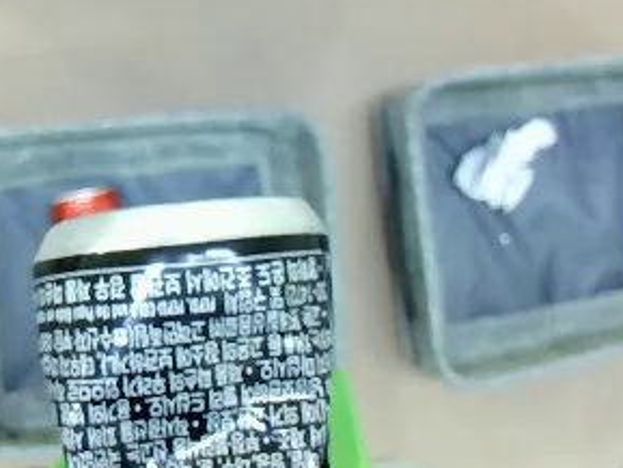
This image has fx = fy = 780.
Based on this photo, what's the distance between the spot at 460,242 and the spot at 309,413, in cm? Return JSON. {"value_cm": 54.0}
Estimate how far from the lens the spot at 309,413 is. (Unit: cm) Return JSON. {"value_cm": 10.9}
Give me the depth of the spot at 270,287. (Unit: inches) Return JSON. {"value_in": 4.2}
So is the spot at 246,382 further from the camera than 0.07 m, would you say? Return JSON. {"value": true}
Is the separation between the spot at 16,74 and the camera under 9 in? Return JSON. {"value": false}
